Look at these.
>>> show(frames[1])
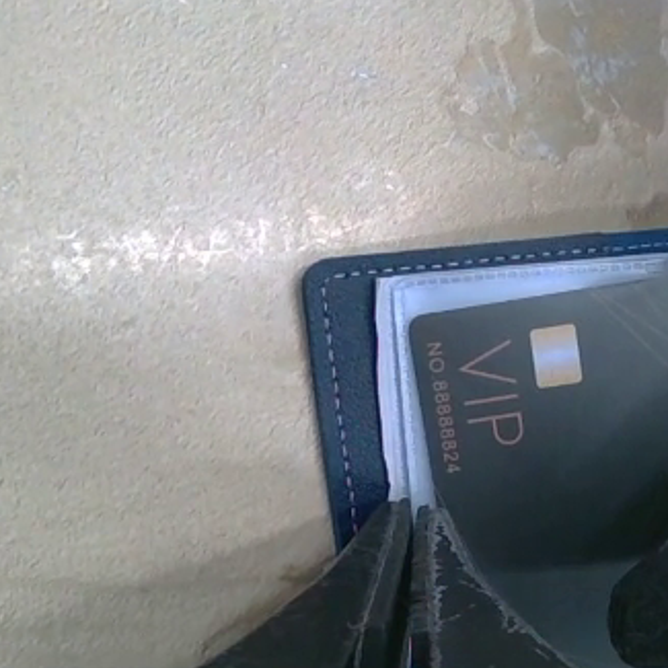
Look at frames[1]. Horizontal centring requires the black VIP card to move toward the left.
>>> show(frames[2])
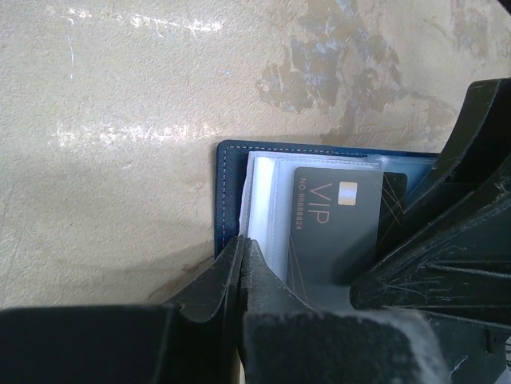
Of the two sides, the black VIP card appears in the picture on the right.
